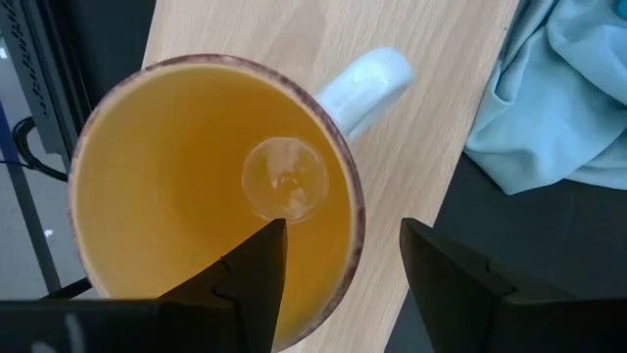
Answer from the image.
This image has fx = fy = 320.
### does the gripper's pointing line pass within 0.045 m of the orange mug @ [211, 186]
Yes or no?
No.

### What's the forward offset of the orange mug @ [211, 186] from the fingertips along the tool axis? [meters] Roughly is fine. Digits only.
0.04

